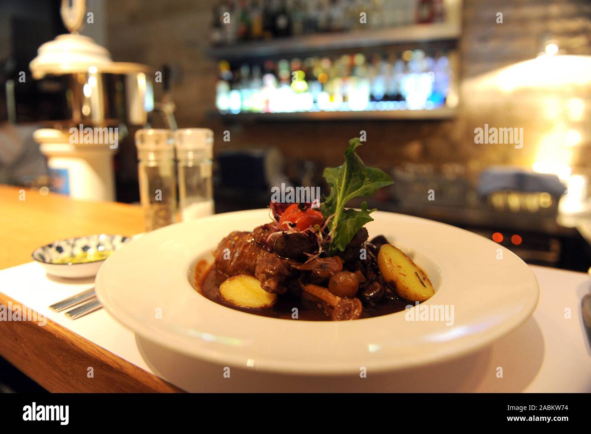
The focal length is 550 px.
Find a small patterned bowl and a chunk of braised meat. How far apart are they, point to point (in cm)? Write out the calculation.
Small patterned bowl: at (76, 250), depth ≈ 53.1 cm
Chunk of braised meat: at (252, 261), depth ≈ 45.5 cm
Gap across the image ≈ 17.6 cm
Depth gap = 53.1 - 45.5 = 7.6 cm
Straight-line distance = sqrt(gap across the image^2 + depth gap^2) = sqrt(17.6^2 + 7.6^2) = 19.2 cm
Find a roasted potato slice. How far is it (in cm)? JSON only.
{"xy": [403, 274], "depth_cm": 43.2}
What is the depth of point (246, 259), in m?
0.460
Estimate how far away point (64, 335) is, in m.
0.399
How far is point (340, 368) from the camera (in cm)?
30.7
